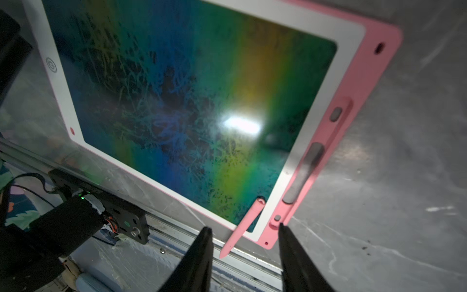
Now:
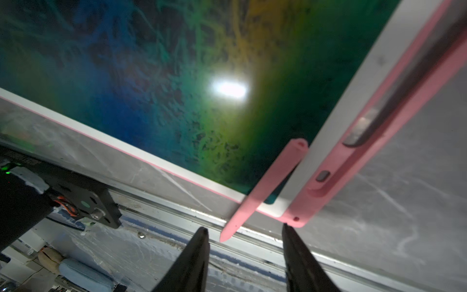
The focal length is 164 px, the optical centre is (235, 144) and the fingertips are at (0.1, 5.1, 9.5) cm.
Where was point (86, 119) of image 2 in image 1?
[147, 173]
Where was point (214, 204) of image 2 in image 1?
[217, 230]
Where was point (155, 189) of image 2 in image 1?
[179, 217]
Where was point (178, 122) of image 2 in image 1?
[201, 182]
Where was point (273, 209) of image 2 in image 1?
[252, 235]
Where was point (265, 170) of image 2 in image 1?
[246, 212]
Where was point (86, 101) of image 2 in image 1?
[151, 165]
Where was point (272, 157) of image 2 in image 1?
[249, 205]
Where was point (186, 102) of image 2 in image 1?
[206, 174]
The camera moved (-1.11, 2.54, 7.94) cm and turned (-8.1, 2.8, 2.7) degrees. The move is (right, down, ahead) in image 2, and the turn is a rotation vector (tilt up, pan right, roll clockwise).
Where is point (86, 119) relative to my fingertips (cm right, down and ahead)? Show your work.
Match in image 1: (147, 173)
Lens distortion: small
Without the rotation = (147, 173) rotated by (8.1, -2.8, -2.7) degrees = (139, 154)
Parallax in x = 139 - 86 = 53 px
Pixels from centre = 139 - 235 = -96 px
Depth = (focal length * move right - pixels from centre * move ahead) / parallax = (164 * (-1.11) - (-96) * 7.94) / 53 = (-182.04 - (-762.24)) / 53 = 580.2 / 53 = 10.9 cm
Right of the camera ≈ -9.9 cm
Down from the camera ≈ -1.5 cm
Offset = (right, down, depth) - fingertips = (-9.9, -1.5, 10.9) - (0.1, 5.1, 9.5) = (-10.0, -6.6, 1.4) cm
Between the fingers? no
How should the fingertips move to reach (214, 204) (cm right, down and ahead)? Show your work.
Match in image 1: (217, 230)
Lens distortion: small
Without the rotation = (217, 230) rotated by (8.1, -2.8, -2.7) degrees = (214, 204)
Parallax in x = 214 - 214 = 0 px, too small to triangulate
Estimated depth ≈ 12.5 cm
Right of the camera ≈ -1.6 cm
Down from the camera ≈ 4.3 cm
Offset = (right, down, depth) - fingertips = (-1.6, 4.3, 12.5) - (0.1, 5.1, 9.5) = (-1.7, -0.8, 3.0) cm
Between the fingers? no
